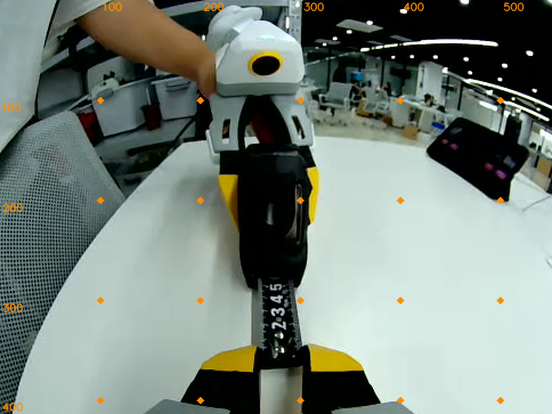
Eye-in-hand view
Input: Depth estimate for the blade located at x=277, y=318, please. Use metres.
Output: roughly 0.128 m
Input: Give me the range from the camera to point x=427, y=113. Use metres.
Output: roughly 3.720 m
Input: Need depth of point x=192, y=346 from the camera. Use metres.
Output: roughly 0.124 m
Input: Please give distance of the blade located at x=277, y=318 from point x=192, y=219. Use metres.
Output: roughly 0.157 m
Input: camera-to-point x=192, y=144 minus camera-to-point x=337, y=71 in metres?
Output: roughly -4.205 m
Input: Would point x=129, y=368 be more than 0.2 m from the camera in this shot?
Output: no
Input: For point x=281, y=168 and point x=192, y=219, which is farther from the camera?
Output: point x=192, y=219
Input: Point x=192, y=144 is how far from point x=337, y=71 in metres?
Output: roughly 5.356 m
